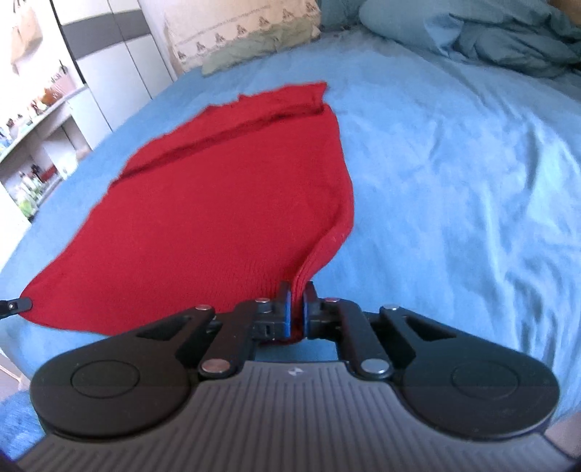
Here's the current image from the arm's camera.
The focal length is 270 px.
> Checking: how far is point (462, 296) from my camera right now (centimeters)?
14.8
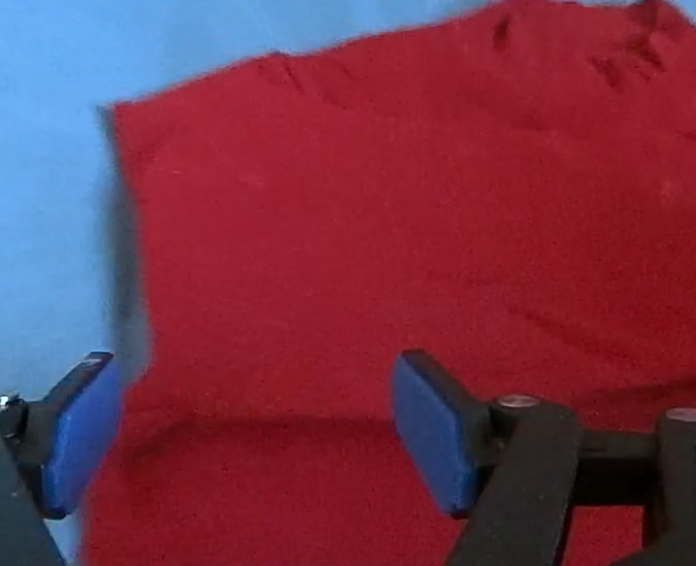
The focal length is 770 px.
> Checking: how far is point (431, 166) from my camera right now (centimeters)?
26.4
